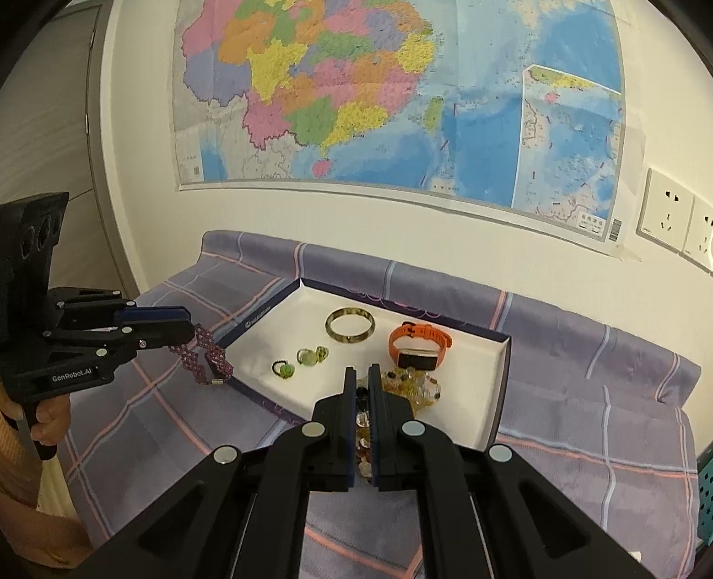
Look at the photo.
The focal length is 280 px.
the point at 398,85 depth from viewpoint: 28.8 centimeters
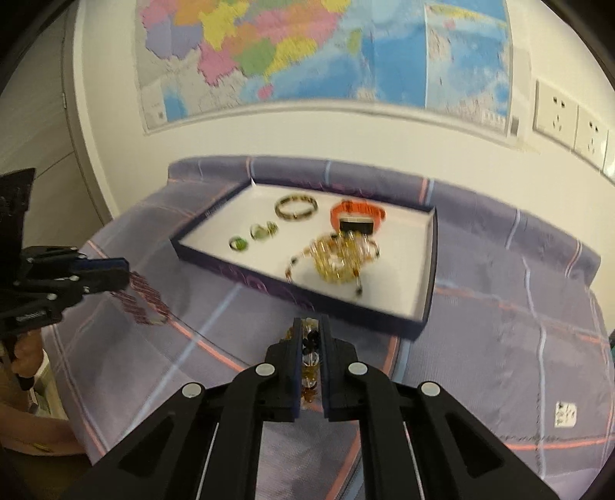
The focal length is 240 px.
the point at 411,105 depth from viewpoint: 26.5 centimeters
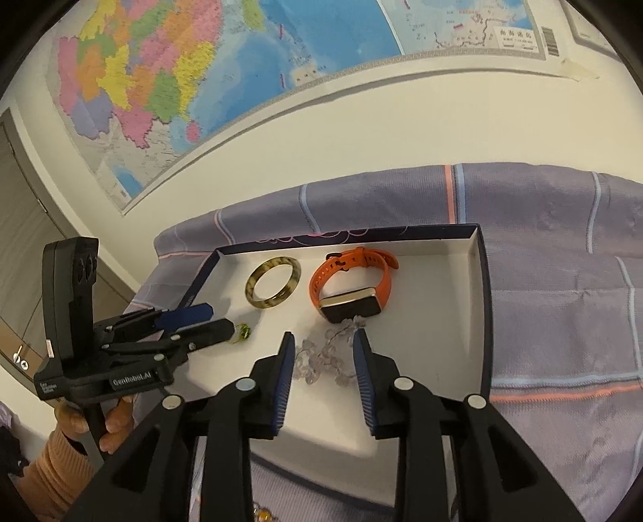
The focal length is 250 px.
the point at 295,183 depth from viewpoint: 29.0 centimeters
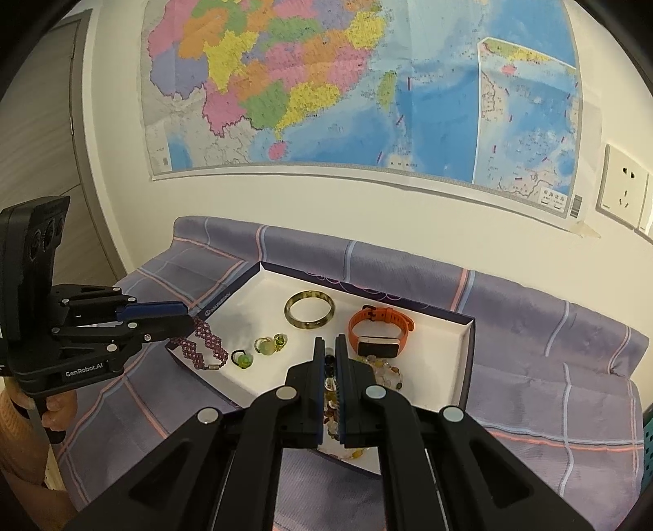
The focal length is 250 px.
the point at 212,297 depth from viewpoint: 34.5 centimeters
